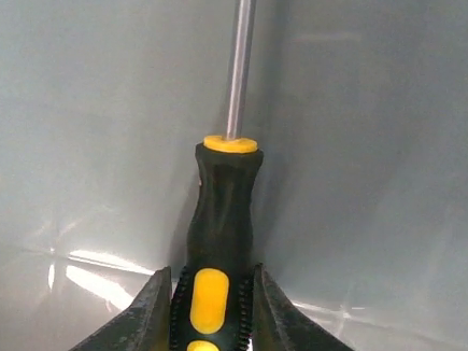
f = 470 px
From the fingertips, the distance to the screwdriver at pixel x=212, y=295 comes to 2.0 centimeters.
